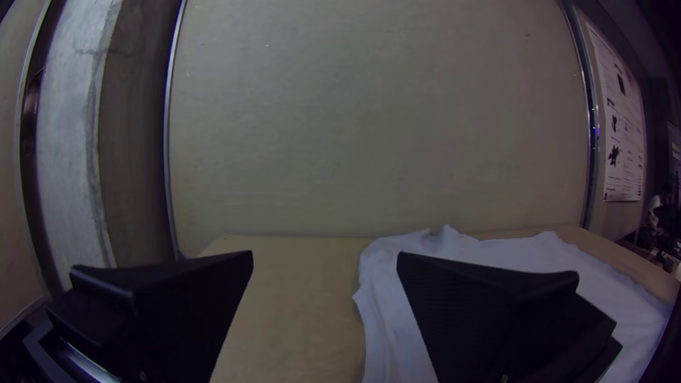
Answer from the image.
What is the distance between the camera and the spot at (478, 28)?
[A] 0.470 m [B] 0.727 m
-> A
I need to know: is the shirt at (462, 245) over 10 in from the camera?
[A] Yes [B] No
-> A
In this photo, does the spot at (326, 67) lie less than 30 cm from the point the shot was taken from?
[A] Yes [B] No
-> B
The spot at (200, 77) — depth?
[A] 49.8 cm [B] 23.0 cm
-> A
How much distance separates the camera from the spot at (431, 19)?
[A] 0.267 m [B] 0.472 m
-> B
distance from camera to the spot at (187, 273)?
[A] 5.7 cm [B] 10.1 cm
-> A
